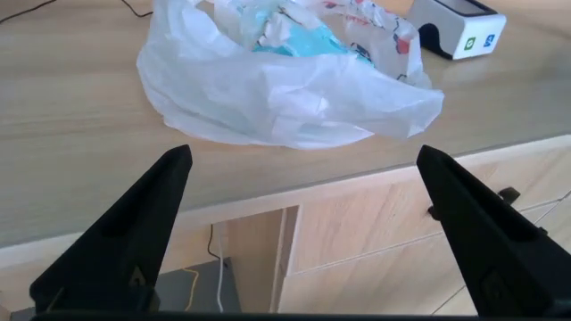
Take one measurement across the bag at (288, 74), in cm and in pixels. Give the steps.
Actual size ≈ 28.0 cm
Endpoints: (139, 74), (425, 74)
Size in the image = 425 − 139 = 286 px
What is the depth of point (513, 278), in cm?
7.5
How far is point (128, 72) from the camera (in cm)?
35.1
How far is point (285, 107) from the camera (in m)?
0.19
